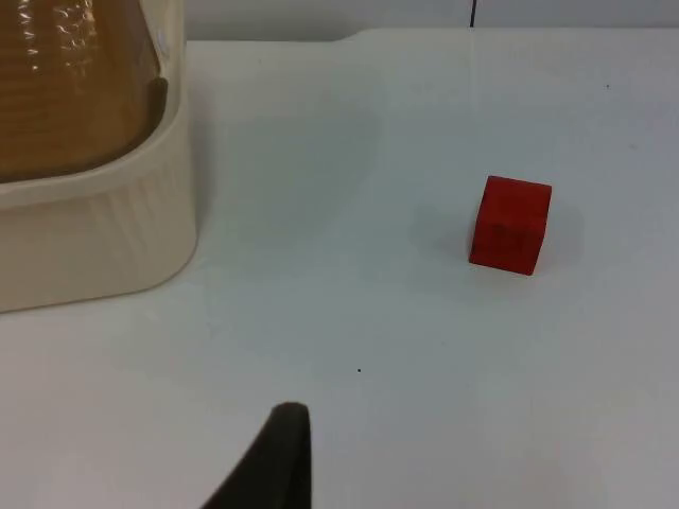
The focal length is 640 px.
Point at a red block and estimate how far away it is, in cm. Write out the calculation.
Pixel: (510, 225)
Opposite edges: (501, 269), (519, 181)
Apparent span = sqrt((519 - 501)**2 + (269 - 181)**2) = 90 px
Real span ~ 6.8 cm
Depth = focal length * real span / apparent span = 640 * 6.8 / 90 = 48.4 cm
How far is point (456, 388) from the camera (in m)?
0.43
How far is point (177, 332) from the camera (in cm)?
46.6
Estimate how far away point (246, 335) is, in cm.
46.2
